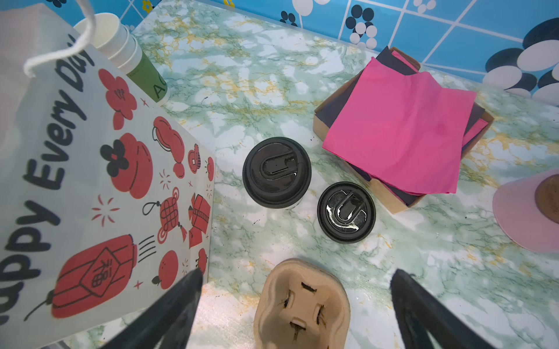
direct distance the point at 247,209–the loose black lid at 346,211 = 17 centimeters
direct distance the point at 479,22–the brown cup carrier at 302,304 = 53 centimeters
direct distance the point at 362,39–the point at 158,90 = 47 centimeters
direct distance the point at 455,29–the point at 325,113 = 30 centimeters
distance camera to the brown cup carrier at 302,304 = 26 centimeters
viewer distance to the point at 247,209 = 35 centimeters
